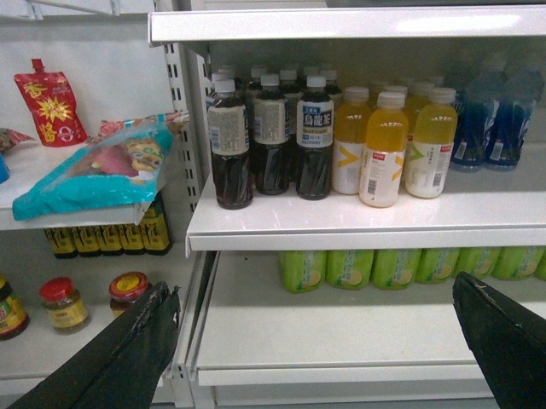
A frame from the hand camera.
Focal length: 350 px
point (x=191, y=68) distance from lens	0.751 metres
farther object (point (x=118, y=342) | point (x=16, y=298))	point (x=16, y=298)
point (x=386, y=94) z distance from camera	0.521 metres
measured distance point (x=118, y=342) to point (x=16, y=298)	0.796 metres
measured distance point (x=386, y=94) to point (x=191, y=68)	0.444 metres
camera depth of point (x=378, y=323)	0.703 metres
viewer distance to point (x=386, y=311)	0.729 metres
